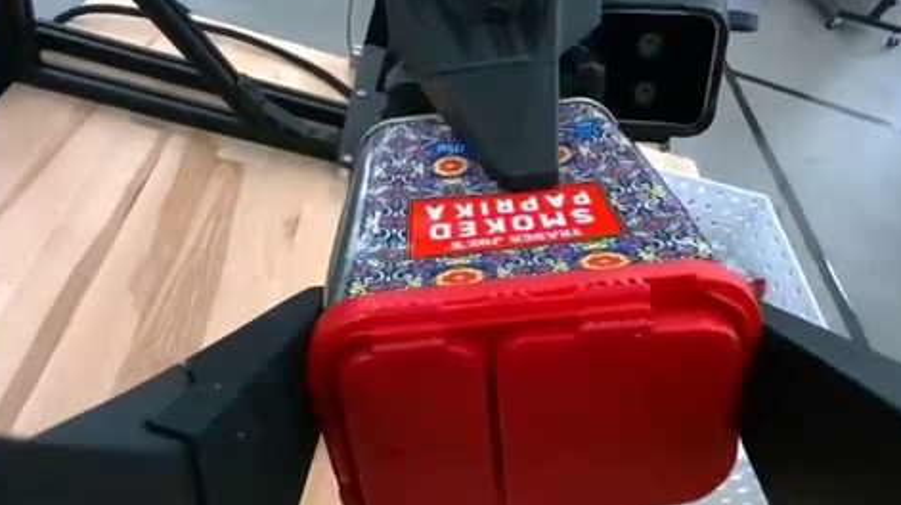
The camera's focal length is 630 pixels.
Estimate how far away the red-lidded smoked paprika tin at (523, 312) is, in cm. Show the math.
True size ~ 6.0 cm
Opposite edges: (315, 335), (750, 288)
Apparent size = sqrt((750 - 315)**2 + (335 - 288)**2) = 438 px
Depth = focal length * true size / apparent size = 630 * 6.0 / 438 = 8.6 cm
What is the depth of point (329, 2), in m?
2.508
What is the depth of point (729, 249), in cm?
65.6
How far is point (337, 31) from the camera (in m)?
2.393
